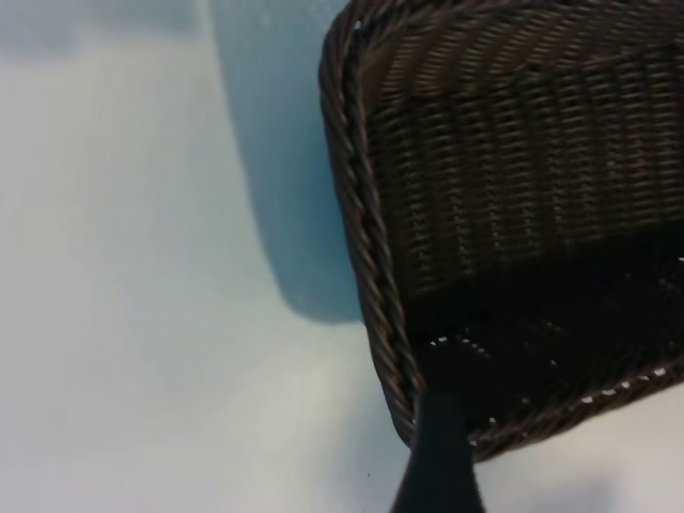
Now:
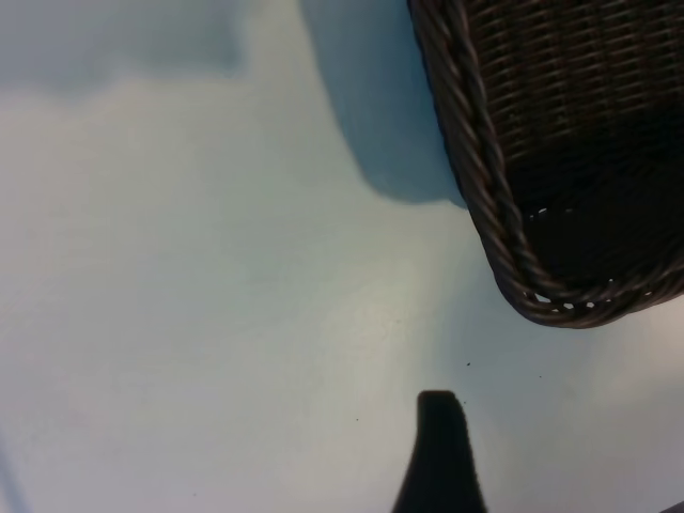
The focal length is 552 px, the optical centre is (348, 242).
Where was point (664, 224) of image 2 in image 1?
[542, 369]
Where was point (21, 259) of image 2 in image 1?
out of view
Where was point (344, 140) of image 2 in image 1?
[270, 263]
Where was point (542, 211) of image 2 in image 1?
[442, 339]
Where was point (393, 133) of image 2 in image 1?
[316, 259]
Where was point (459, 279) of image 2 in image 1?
[367, 392]
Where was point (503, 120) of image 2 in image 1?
[414, 258]
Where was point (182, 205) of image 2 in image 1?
[106, 315]
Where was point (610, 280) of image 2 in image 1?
[491, 420]
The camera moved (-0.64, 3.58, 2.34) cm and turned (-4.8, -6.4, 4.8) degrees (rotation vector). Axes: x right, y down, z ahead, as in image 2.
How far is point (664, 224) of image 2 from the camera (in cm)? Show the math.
Match in image 1: (542, 369)
Lens distortion: small
Without the rotation = (542, 369) rotated by (4.8, 6.4, -4.8) degrees = (619, 306)
Disparity in y = 306 - 224 = 82 px
Pixels from centre = 306 - 242 = 64 px
Depth = (focal length * move down - pixels from centre * move ahead) / disparity = (552 * 3.58 - 64 * 2.34) / 82 = (1976.16 - 149.76) / 82 = 1826.4 / 82 = 22.3 cm
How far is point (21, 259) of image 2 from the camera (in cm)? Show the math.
Match in image 1: out of view, so can't triangulate
Estimated depth ~ 23.4 cm
